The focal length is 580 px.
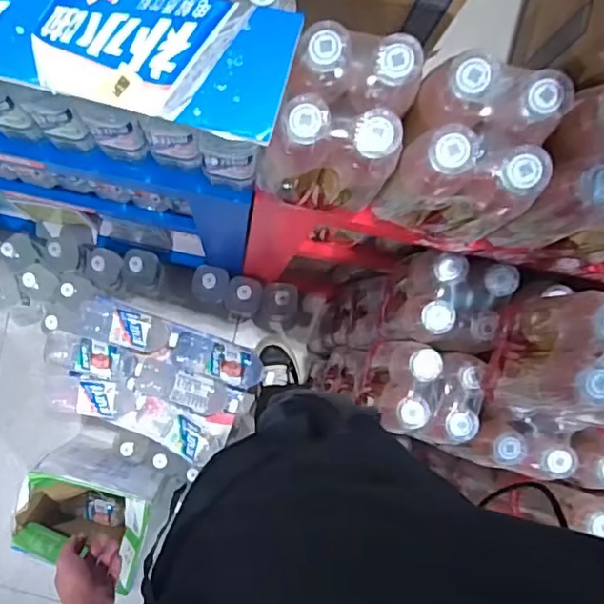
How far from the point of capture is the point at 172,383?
120.1cm

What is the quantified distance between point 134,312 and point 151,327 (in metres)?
0.05

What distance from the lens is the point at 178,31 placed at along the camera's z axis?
543 mm

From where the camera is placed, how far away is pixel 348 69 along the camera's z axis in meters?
0.61

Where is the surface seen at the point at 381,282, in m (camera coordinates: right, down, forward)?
(0.109, -0.018, 0.999)

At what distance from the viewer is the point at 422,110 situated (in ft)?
2.09

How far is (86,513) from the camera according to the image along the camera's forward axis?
1313 mm

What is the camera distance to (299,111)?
566 millimetres

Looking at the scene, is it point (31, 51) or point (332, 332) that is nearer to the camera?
point (31, 51)

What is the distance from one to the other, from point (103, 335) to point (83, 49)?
29.41 inches

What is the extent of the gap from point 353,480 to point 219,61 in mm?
372

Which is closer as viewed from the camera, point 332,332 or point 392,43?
point 392,43

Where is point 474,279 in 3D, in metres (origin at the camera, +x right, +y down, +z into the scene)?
(0.205, -0.016, 0.832)

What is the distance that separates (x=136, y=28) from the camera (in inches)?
21.14

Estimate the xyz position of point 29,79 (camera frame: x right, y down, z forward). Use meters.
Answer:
(-0.251, -0.196, 0.521)

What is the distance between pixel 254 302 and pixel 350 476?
970mm

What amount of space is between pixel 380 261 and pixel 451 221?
1.020 ft

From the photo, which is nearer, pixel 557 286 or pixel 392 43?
pixel 392 43

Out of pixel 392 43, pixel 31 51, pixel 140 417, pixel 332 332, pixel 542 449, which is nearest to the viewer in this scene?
pixel 31 51

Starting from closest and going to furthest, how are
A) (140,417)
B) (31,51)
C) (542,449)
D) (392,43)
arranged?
(31,51), (392,43), (542,449), (140,417)

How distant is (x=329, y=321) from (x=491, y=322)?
22.18 inches

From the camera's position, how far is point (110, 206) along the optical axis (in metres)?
0.97

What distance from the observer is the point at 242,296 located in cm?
128.1
